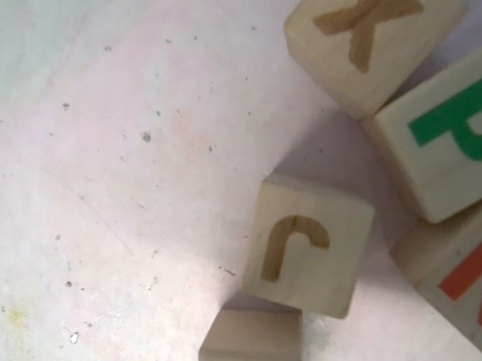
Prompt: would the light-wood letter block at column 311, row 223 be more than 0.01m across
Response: Yep.

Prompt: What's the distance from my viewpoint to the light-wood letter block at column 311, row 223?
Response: Approx. 4.0in.

